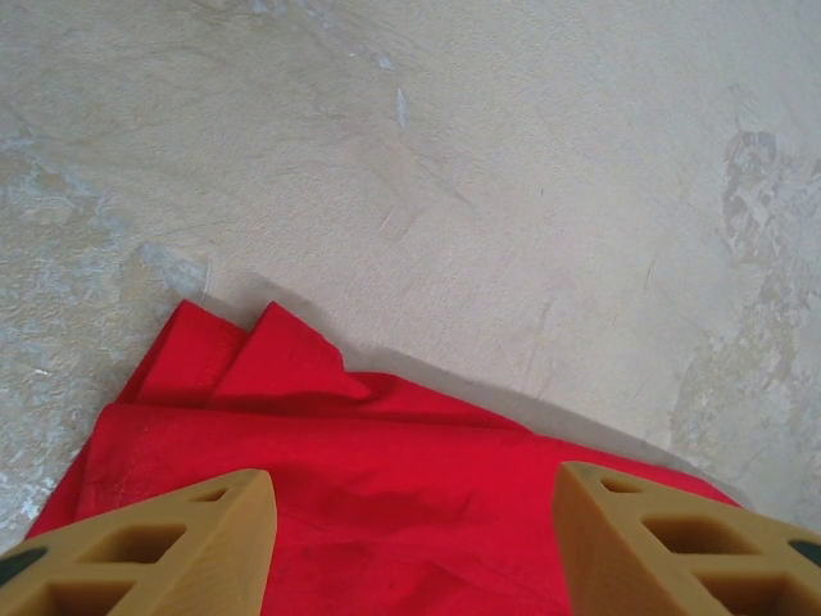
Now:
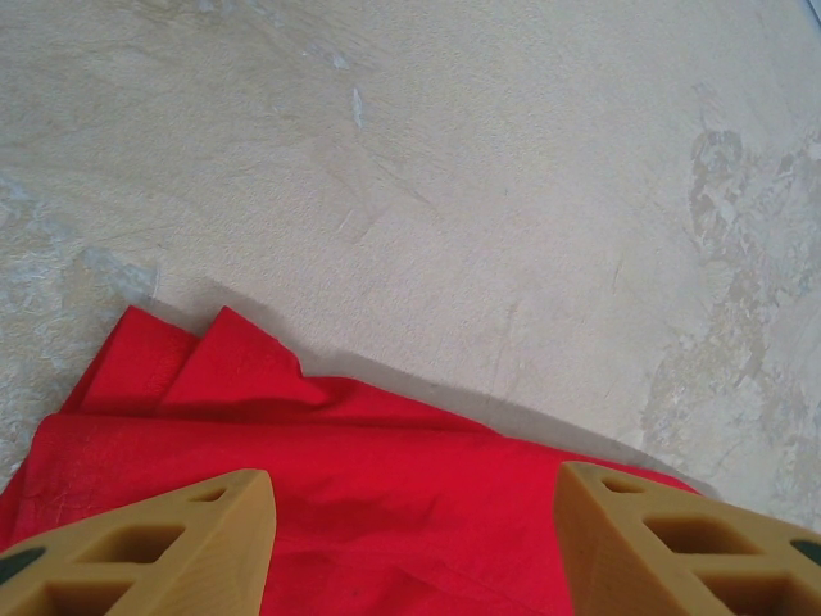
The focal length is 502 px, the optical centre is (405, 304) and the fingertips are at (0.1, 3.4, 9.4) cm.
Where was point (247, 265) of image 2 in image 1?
[293, 261]
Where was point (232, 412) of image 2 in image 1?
[279, 405]
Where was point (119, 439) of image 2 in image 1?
[174, 429]
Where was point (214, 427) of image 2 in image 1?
[263, 420]
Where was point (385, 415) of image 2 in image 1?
[423, 411]
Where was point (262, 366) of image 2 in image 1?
[308, 361]
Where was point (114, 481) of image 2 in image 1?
[170, 470]
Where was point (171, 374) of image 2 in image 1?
[222, 366]
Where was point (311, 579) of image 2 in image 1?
[349, 570]
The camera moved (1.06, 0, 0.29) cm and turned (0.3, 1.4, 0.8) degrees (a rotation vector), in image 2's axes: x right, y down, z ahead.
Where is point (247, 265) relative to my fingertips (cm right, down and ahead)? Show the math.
In image 1: (293, 261)
Lens distortion: small
Without the rotation = (293, 261) rotated by (-0.3, -1.4, -0.8) degrees = (280, 265)
Disparity in x = 280 - 247 = 33 px
Pixels from centre = 280 - 405 = -125 px
Depth = (focal length * move right - pixels from centre * move ahead) / disparity = (502 * 1.06 - (-125) * 0.29) / 33 = (532.12 - (-36.25)) / 33 = 568.37 / 33 = 17.2 cm
Right of the camera = (x - centre x) * depth / focal length = (247 - 405) * 17.2 / 502 = -5.4 cm
Down from the camera = (y - centre y) * depth / focal length = (265 - 304) * 17.2 / 502 = -1.3 cm
Offset = (right, down, depth) - fingertips = (-5.4, -1.3, 17.2) - (0.1, 3.4, 9.4) = (-5.5, -4.7, 7.8) cm
Between the fingers? no
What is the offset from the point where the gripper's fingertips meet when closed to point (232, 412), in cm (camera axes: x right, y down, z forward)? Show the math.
In image 1: (279, 405)
Lens distortion: small
Without the rotation = (279, 405) rotated by (-0.3, -1.4, -0.8) degrees = (267, 410)
Disparity in x = 267 - 232 = 35 px
Pixels from centre = 267 - 405 = -138 px
Depth = (focal length * move right - pixels from centre * move ahead) / disparity = (502 * 1.06 - (-138) * 0.29) / 35 = (532.12 - (-40.02)) / 35 = 572.14 / 35 = 16.3 cm
Right of the camera = (x - centre x) * depth / focal length = (232 - 405) * 16.3 / 502 = -5.6 cm
Down from the camera = (y - centre y) * depth / focal length = (412 - 304) * 16.3 / 502 = 3.5 cm
Offset = (right, down, depth) - fingertips = (-5.6, 3.5, 16.3) - (0.1, 3.4, 9.4) = (-5.7, 0.1, 6.9) cm
Between the fingers? no
